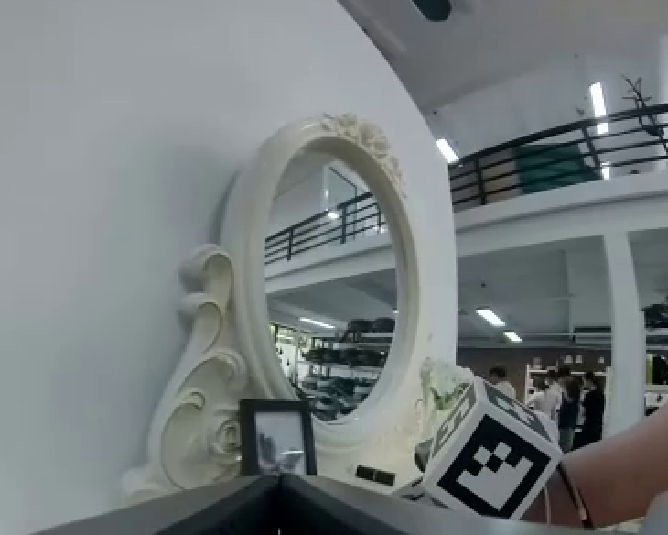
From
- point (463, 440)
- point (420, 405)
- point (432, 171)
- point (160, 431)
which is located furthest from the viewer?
point (432, 171)

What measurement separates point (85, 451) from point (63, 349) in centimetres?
12.9

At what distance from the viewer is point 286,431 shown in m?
0.315

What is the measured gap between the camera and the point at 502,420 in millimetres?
139

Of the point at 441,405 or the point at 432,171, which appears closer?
the point at 441,405

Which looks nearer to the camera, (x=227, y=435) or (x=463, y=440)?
(x=463, y=440)

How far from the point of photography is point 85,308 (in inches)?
9.54

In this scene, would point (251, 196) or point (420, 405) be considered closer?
point (251, 196)

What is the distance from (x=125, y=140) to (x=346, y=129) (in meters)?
0.437

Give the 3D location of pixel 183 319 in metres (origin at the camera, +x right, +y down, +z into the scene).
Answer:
(-0.197, 0.062, 0.325)

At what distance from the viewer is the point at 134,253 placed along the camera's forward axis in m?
0.298

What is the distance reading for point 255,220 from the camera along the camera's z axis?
0.381 metres

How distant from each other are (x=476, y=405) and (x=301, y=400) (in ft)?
0.937

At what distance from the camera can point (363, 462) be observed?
1.551ft

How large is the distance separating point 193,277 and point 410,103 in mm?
1278

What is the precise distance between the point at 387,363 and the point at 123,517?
666mm

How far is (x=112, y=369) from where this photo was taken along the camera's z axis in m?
0.247

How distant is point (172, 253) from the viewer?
33.5 cm

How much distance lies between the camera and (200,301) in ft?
0.987

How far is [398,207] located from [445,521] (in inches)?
29.13

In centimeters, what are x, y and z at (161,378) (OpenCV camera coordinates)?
(-21.6, 13.3, 28.4)

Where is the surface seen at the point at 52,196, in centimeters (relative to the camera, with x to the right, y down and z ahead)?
(-32.2, -11.0, 23.5)

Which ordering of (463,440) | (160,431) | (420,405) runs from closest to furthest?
(463,440) → (160,431) → (420,405)
